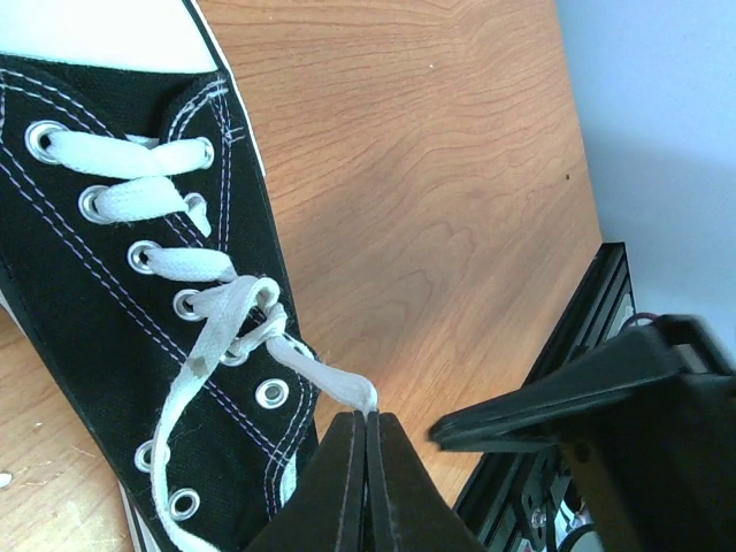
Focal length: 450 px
> Is pixel [328, 128] nearer the camera than pixel [447, 431], or is it the reverse? Answer in JSON.
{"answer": "pixel [447, 431]"}
> Estimate how far from the lens pixel [567, 455] is. Report lengths in cm. Answer in JSON.
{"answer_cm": 18.6}
> How far is pixel [605, 243] beyond pixel [177, 454] as seen from the camera? Report lengths in cm. Answer in JSON.
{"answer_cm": 47.5}
> Work out how far pixel [270, 229] is from the camera's viewpoint. Report lengths in cm. Answer in JSON.
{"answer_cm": 16.1}
> Depth estimate for pixel [478, 473], please. Report lengths in cm. Answer in JSON.
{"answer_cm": 31.7}
